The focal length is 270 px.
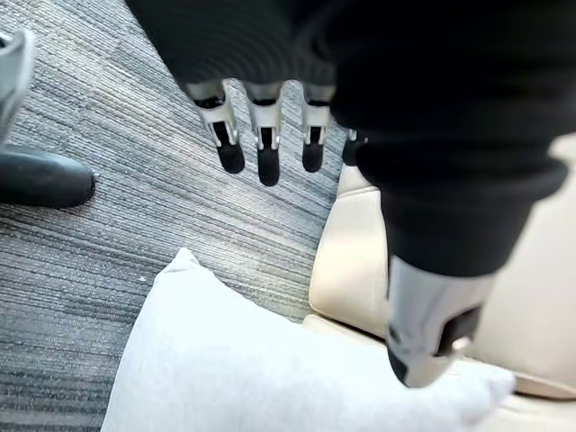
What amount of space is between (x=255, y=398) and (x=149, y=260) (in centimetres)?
27.7

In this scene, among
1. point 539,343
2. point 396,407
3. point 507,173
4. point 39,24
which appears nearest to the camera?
point 507,173

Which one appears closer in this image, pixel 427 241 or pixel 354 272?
pixel 427 241

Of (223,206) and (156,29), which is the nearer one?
(156,29)

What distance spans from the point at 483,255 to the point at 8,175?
440mm

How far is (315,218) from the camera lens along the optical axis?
22.57 inches

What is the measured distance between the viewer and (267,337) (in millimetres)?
221

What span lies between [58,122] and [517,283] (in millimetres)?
539

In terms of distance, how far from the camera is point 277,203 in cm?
52.1

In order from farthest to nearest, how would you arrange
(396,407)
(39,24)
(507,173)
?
(39,24)
(396,407)
(507,173)

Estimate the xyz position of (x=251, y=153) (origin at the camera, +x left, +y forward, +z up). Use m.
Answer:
(0.082, 0.495, 0.128)

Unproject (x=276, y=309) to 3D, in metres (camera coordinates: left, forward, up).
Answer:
(0.037, 0.505, -0.158)

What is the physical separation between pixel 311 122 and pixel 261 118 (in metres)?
0.028

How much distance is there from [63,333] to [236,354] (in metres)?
0.263

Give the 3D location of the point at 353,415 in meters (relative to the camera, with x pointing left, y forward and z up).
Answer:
(-0.034, 0.166, -0.116)

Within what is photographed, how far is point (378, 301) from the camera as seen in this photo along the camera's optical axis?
0.339 metres

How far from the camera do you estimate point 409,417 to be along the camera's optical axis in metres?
0.160

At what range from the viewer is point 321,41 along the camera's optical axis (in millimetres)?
56

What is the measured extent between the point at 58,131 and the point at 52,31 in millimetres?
131

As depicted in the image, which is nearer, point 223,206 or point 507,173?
point 507,173

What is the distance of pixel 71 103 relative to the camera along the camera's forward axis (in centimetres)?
35.6

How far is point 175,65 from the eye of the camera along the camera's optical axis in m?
0.076

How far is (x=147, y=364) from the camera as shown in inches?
10.81
